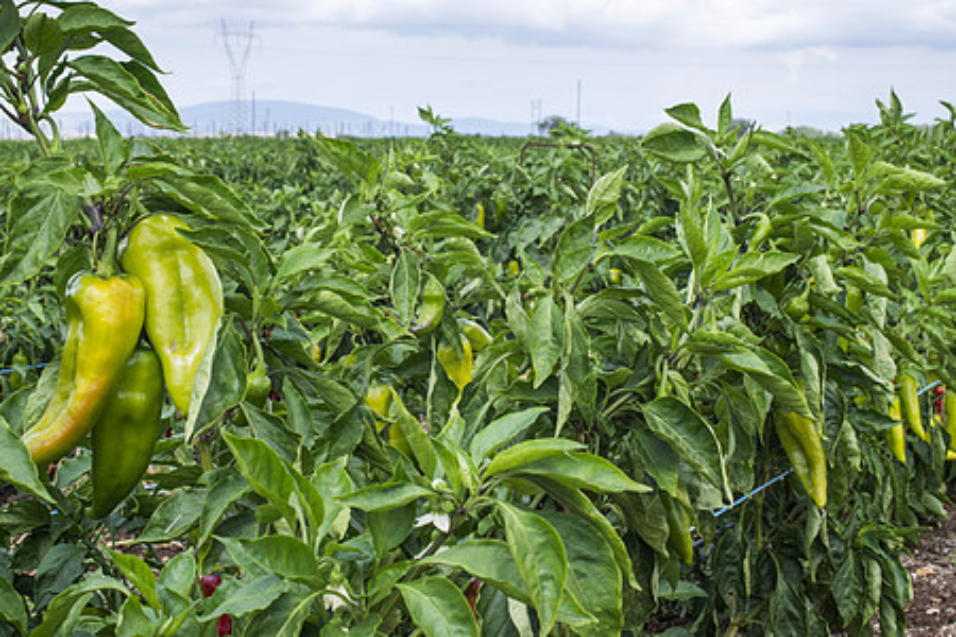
Q: what is distance of the green chili pepper near (x=175, y=298) to the camera
A: 1021 millimeters
Q: Looking at this photo, is the spot at (x=360, y=438) farther from the camera than the green leaf near (x=583, y=472)? Yes or no?
A: yes
Q: Of the spot at (x=555, y=349) and the spot at (x=449, y=508), which has the smaller depth?
A: the spot at (x=449, y=508)
Q: What depth would a depth sensor at the camera report for the spot at (x=345, y=304)?
A: 1153 millimeters
Q: Please compute the straight-line distance between the green chili pepper near (x=175, y=298) and the green leaf near (x=583, y=472).
A: 318 millimeters
Q: So how far is the spot at (x=555, y=349) from the spot at (x=345, y=304)?
A: 186 millimeters
